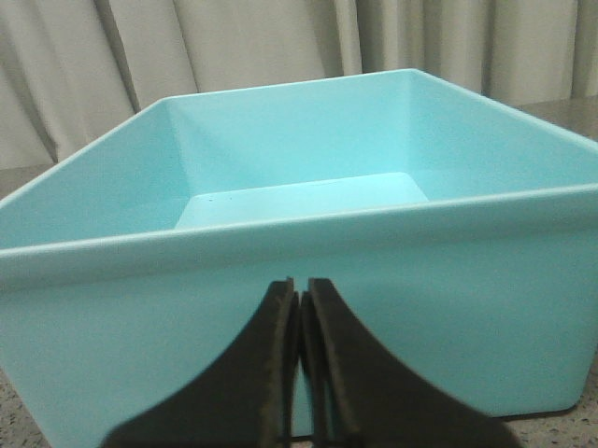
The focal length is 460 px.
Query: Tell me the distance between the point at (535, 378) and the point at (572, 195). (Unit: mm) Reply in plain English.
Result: distance from the point at (535, 378) to the point at (572, 195) is roughly 75 millimeters
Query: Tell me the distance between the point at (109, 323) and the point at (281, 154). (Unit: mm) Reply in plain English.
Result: distance from the point at (109, 323) to the point at (281, 154) is roughly 302 millimeters
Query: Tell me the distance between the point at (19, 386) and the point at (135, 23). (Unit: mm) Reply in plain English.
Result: distance from the point at (19, 386) to the point at (135, 23) is roughly 512 millimeters
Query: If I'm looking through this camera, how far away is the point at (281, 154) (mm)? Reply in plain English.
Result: The camera sees the point at (281, 154) at a depth of 438 millimeters.
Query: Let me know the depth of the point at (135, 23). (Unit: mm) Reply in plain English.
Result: Relative to the camera, the point at (135, 23) sits at a depth of 573 millimeters.
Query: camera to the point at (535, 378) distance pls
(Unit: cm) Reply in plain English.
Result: In camera coordinates, the point at (535, 378) has a depth of 17 centimeters.
